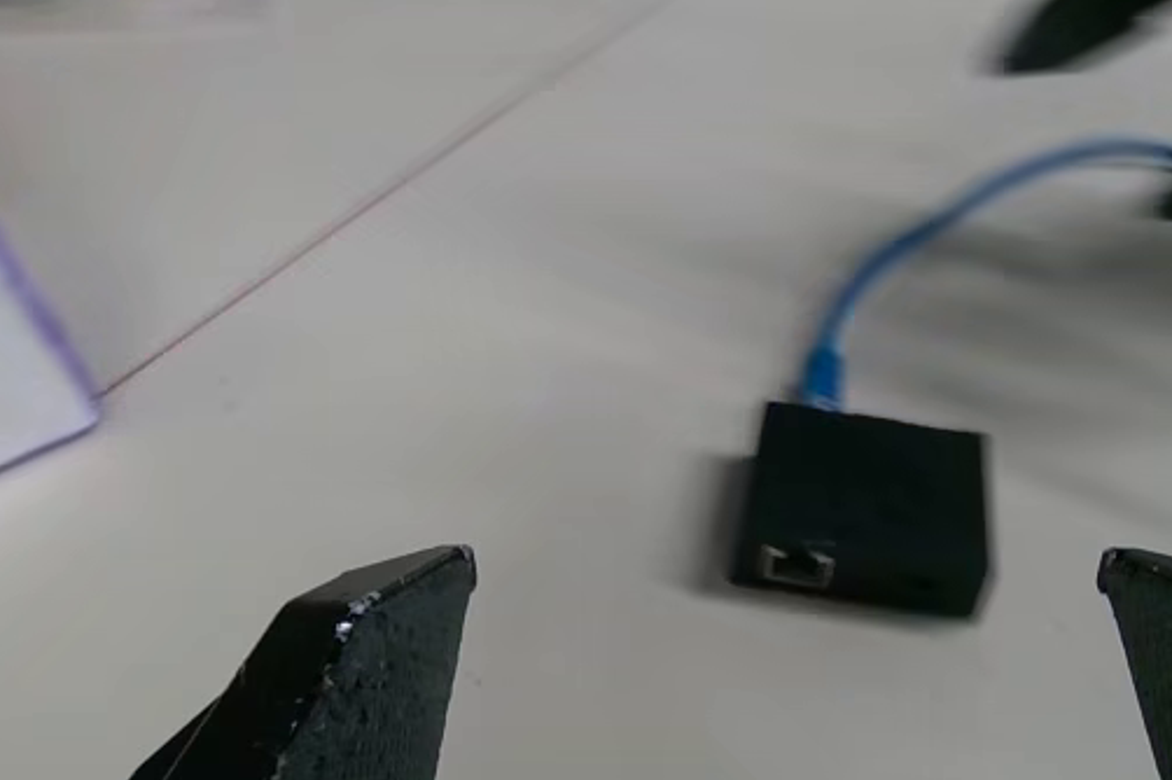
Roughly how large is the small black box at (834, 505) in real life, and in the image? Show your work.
Real size: about 5.0 cm
Endpoints: (749, 491), (986, 531)
Apparent size = sqrt((986 - 749)^2 + (531 - 491)^2) = 240 px
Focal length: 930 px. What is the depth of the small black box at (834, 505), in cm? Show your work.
Distance = focal length * real size / apparent size = 930 * 5.0 / 240 = 19.4 cm
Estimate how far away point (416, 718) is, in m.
0.08
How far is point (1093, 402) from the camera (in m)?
0.24
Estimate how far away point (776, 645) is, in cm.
18.6
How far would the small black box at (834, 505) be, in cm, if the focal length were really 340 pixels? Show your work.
Distance = focal length * real size / apparent size = 340 * 5.0 / 240 = 7.1 cm
